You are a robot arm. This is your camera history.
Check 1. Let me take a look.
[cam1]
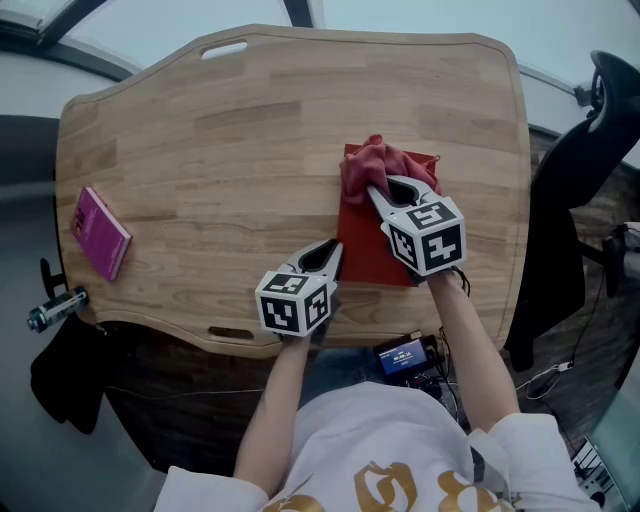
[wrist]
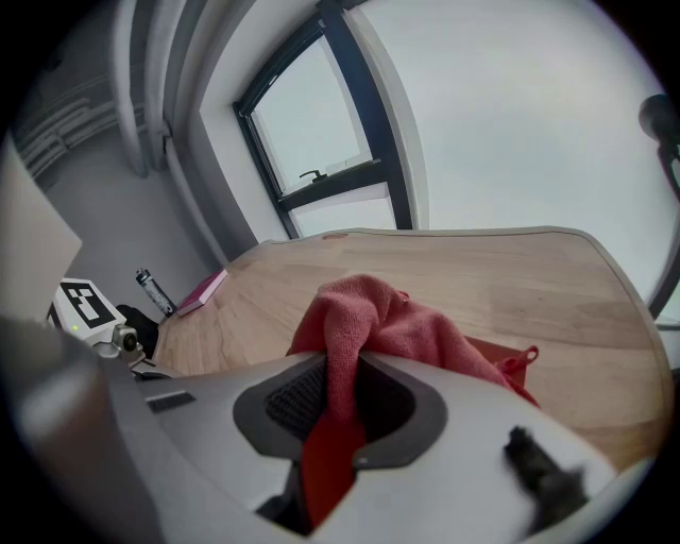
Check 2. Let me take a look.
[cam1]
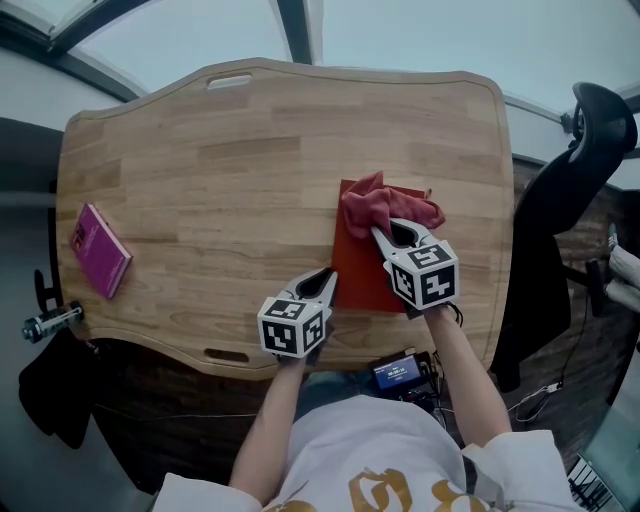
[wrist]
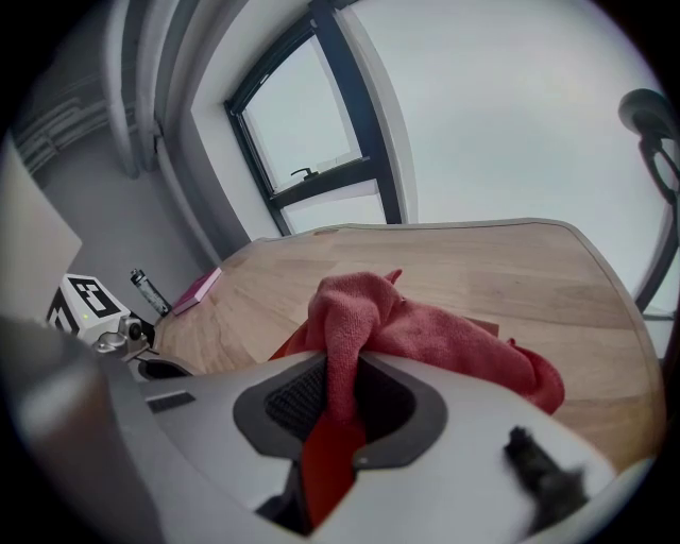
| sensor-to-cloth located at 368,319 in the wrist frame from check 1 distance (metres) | 0.106 |
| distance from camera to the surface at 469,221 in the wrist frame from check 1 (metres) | 0.598 |
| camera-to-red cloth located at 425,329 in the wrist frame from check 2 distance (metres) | 0.104 |
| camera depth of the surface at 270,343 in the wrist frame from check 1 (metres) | 0.213 |
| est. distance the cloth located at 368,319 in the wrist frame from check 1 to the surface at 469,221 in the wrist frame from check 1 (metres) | 0.786 |
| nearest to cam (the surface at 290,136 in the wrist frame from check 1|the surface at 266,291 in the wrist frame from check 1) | surface at 266,291 in the wrist frame from check 1 |
